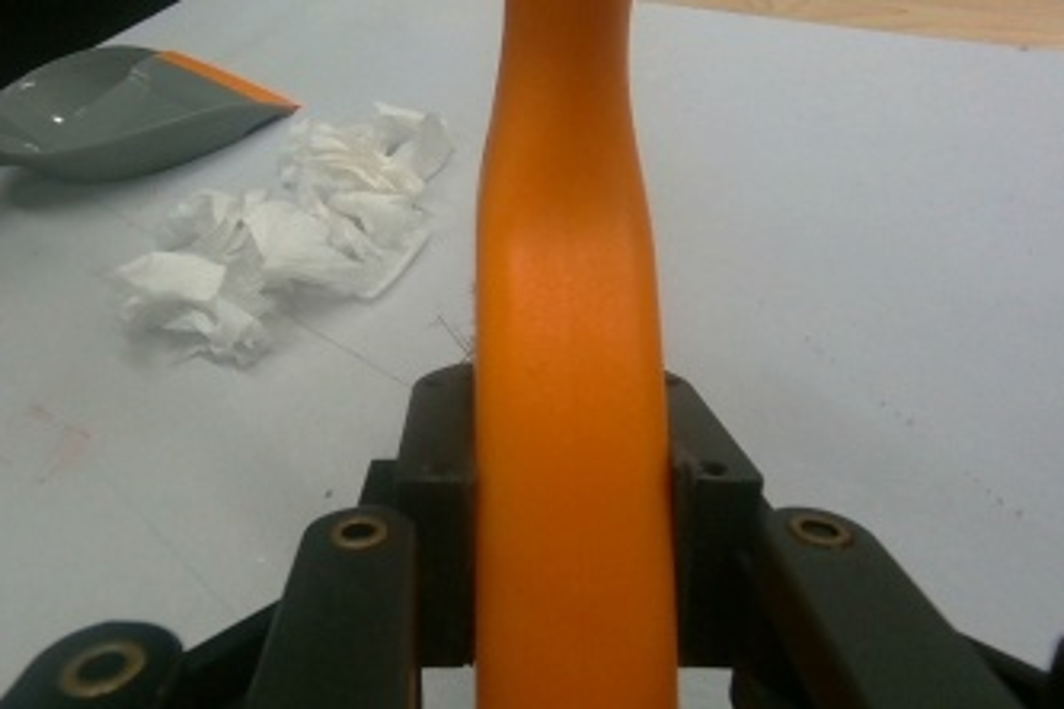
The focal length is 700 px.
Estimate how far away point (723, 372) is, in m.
0.23
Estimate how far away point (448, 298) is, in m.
0.28
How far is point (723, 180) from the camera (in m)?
0.29
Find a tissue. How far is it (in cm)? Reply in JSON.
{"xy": [333, 237], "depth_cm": 28.5}
